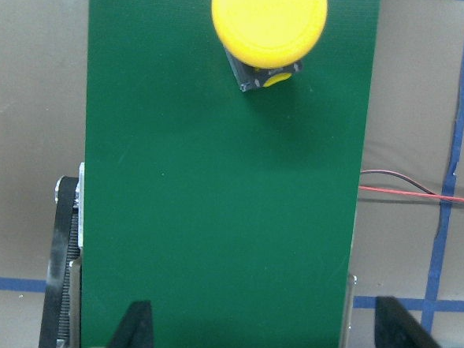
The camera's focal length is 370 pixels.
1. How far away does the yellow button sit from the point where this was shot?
130 mm.
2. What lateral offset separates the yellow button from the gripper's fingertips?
Probably 1 mm to the right.
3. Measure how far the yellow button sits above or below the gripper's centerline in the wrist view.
Shift 116 mm up to line up.
